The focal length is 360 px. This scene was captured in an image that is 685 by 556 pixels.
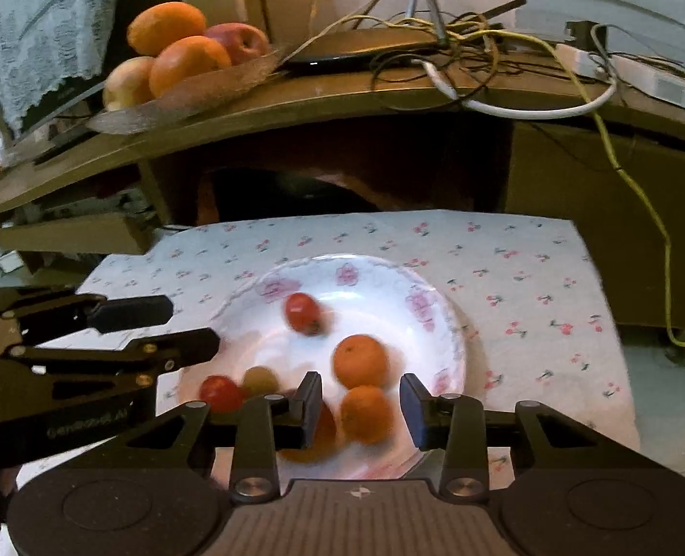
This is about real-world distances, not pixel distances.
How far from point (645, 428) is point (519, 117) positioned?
1.622 feet

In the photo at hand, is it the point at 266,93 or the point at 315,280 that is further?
the point at 266,93

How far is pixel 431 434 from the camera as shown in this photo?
0.297ft

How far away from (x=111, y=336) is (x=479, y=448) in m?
0.360

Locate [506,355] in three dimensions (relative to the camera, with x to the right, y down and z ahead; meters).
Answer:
(0.109, 0.051, 0.218)

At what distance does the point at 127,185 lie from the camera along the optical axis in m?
0.420

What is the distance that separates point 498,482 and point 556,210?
25.9cm

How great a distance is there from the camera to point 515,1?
14.48 inches

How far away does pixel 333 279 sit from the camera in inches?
10.77

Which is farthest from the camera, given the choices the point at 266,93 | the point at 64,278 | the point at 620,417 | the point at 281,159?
the point at 64,278

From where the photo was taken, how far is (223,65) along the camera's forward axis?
294 mm

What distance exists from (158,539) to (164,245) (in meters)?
0.422

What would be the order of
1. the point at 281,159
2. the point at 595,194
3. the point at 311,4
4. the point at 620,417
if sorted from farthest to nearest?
the point at 311,4, the point at 281,159, the point at 595,194, the point at 620,417

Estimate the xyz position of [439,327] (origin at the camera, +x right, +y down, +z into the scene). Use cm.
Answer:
(5.9, 3.0, 21.3)

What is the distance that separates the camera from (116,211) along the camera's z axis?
38.9 cm

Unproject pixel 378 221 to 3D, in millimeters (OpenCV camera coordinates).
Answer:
(34, -54, 343)

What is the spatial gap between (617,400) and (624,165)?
0.210m

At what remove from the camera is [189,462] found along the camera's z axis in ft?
0.200

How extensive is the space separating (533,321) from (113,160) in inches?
17.48

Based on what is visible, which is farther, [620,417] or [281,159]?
[281,159]

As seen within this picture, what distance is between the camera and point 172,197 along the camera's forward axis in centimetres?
42.1

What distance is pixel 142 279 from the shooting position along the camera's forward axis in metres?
0.367
